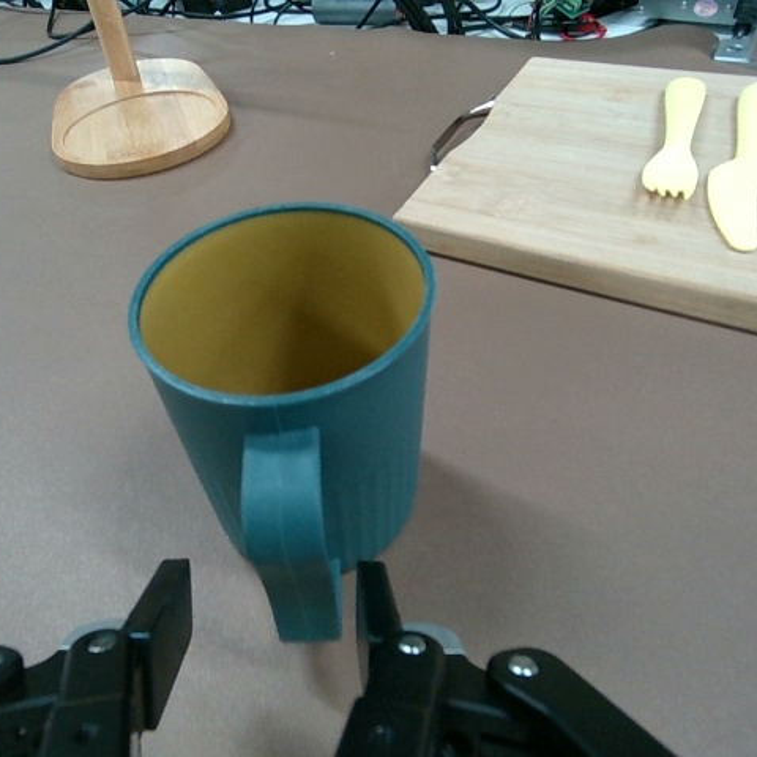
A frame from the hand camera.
- wondering how long the cup is
[centimeters]
- roughly 11.8 centimeters
- I'm curious how wide the cup is. [centimeters]
- roughly 7.1 centimeters
- which one is more distant the cutting board or the cup
- the cutting board
